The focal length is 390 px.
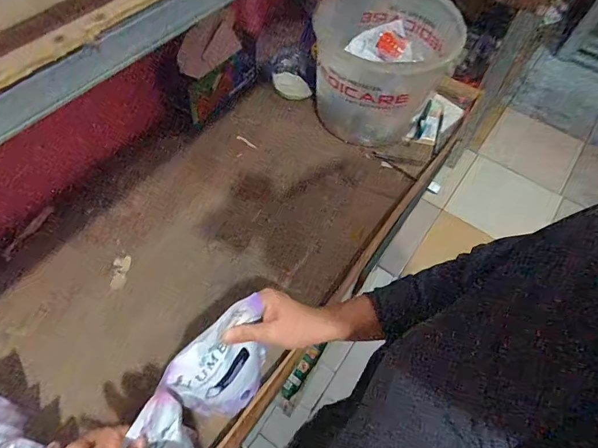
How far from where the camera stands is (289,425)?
120.1 centimetres

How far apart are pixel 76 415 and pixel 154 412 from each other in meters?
0.247

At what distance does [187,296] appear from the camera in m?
0.636

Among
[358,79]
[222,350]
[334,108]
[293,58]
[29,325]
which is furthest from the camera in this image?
[293,58]

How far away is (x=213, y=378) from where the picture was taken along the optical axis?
0.429 meters

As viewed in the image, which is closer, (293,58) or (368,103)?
(368,103)

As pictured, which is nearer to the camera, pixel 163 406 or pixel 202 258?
pixel 163 406

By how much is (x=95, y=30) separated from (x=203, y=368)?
0.324m

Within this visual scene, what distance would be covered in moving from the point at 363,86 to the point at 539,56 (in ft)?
6.183

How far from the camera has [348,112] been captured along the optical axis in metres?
0.733

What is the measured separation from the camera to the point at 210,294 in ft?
2.113

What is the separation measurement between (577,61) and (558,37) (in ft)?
1.149

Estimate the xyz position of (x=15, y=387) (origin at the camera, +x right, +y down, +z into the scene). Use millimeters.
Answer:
(-389, 225, 522)

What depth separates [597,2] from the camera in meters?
2.013

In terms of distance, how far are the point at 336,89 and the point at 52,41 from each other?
20.55 inches

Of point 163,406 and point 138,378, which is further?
point 138,378

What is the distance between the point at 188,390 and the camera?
415 mm

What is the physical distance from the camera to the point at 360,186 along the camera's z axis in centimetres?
77.0

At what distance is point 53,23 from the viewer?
271 millimetres

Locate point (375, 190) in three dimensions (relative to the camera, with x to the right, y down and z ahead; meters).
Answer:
(0.149, -0.065, 0.771)

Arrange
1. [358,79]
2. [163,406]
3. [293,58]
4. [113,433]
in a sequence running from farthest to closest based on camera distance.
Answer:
[293,58] → [358,79] → [163,406] → [113,433]

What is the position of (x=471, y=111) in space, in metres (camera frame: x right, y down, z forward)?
(0.393, -0.257, 0.911)

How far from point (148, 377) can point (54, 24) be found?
473 millimetres
